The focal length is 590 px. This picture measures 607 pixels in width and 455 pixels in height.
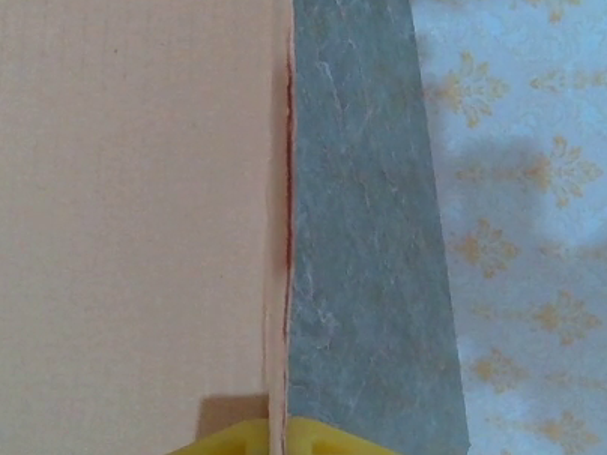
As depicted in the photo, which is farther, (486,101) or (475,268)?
(475,268)

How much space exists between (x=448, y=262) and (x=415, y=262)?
0.088 meters

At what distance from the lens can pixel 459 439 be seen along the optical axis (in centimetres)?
60.6

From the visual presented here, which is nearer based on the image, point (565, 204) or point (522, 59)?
point (522, 59)

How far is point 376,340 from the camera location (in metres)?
0.404

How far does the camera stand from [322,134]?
324mm

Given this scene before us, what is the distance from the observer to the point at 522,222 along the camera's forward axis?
49.2 centimetres

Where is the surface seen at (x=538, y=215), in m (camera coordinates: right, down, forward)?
(0.190, -0.010, 0.483)

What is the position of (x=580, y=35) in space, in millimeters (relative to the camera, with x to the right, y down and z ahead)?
(187, -130, 402)

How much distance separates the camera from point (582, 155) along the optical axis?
1.457 ft

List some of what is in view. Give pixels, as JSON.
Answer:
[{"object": "broad panel", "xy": [33, 200]}]

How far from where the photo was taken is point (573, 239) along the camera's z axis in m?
0.481

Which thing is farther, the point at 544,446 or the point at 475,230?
the point at 544,446

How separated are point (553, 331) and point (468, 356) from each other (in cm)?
9.1

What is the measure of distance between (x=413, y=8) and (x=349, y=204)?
0.589 feet

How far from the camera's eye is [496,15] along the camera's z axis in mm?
419

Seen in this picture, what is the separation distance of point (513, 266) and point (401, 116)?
182 mm

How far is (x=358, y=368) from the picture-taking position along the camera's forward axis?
377 mm
